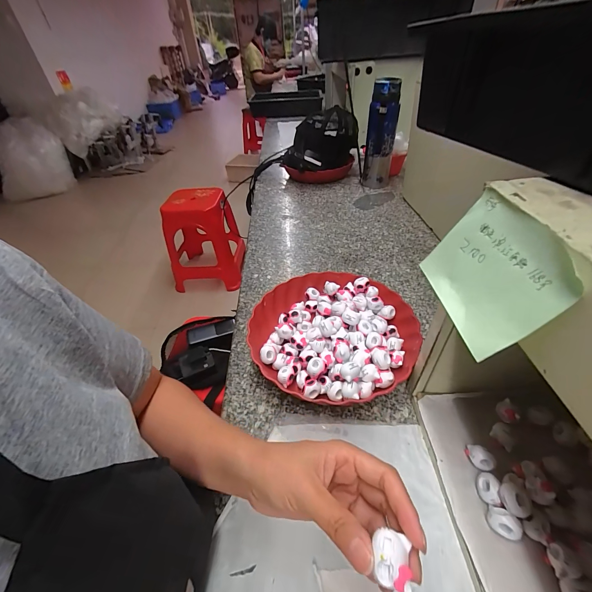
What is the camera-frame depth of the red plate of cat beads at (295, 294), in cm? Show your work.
Edges: (246, 338), (422, 338)
Real size across the view ≈ 26.5 cm
Size in the image = 422 - 246 = 176 px
Focal length ≈ 290 px
Distance from the camera = focal length × real size / size in the image = 290 × 26.5 / 176 = 43.7 cm
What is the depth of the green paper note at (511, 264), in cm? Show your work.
Edges: (483, 191), (557, 316)
Real size across the view ≈ 9.3 cm
Size in the image = √((557 - 483)² + (316 - 191)²) = 145 px
Distance from the camera = focal length × real size / size in the image = 290 × 9.3 / 145 = 18.6 cm
